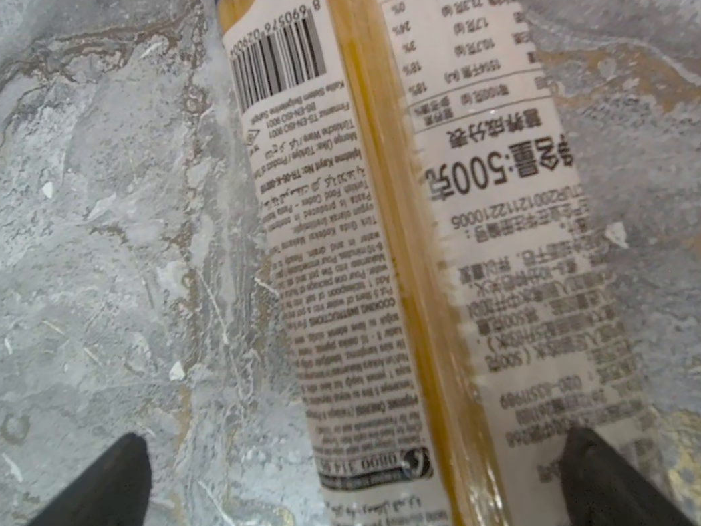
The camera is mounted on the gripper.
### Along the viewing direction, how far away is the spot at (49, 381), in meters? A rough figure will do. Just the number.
0.17

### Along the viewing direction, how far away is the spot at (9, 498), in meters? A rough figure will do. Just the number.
0.18

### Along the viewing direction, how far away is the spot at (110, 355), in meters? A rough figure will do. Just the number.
0.17

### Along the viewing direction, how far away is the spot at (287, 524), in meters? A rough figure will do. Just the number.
0.15

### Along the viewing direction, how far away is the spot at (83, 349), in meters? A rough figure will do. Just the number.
0.17

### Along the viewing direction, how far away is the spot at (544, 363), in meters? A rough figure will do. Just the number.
0.11

